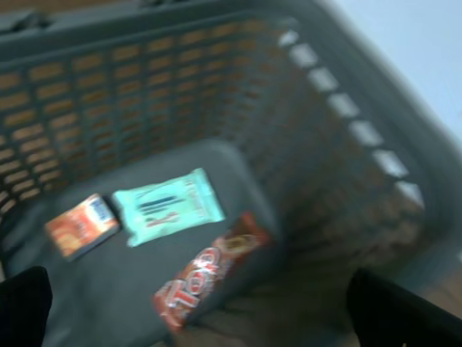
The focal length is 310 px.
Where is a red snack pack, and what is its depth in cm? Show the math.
Position in the image: (178, 298)
Endpoints: (161, 317), (255, 224)
Size in the image = √((255 − 161)² + (317 − 224)²) = 132 px
Actual size ≈ 17.7 cm
Depth = focal length × actual size / size in the image = 310 × 17.7 / 132 = 41.6 cm
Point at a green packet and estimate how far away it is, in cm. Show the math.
Position in the image: (166, 207)
Endpoints: (121, 220), (214, 192)
Size in the image = √((214 − 121)² + (220 − 192)²) = 97 px
Actual size ≈ 13.7 cm
Depth = focal length × actual size / size in the image = 310 × 13.7 / 97 = 43.8 cm
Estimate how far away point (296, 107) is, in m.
0.359
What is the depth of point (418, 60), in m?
0.465
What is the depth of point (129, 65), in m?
0.316
